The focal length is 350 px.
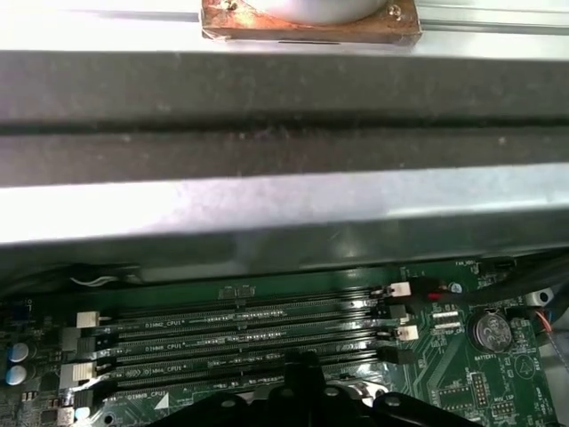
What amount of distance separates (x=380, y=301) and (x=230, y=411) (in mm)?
106

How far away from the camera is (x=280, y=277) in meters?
0.180

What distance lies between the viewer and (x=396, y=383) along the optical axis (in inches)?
6.91

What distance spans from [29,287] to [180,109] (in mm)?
162

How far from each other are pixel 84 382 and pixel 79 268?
0.158 feet

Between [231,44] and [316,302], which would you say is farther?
[231,44]

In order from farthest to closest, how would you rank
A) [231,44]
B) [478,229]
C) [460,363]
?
[231,44] > [460,363] > [478,229]

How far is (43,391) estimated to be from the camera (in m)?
0.152

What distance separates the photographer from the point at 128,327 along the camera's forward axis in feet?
0.532

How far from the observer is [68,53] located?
33mm

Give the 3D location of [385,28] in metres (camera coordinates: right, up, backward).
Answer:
(0.070, 0.133, -0.244)

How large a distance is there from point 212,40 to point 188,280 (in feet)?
0.518

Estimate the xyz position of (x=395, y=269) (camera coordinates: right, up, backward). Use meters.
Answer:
(0.060, -0.028, -0.190)

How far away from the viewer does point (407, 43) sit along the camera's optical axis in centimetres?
25.4

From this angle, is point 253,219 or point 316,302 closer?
point 253,219

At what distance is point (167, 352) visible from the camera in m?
0.162

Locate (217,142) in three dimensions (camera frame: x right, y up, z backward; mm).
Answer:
(-7, 7, -35)

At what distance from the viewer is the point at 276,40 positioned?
0.241 metres

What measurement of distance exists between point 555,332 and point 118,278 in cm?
25.1

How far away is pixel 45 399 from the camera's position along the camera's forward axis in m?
0.151

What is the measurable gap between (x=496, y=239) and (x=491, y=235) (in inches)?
0.75

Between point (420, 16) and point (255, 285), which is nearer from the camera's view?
point (255, 285)

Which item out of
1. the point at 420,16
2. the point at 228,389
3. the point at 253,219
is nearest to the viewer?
the point at 253,219
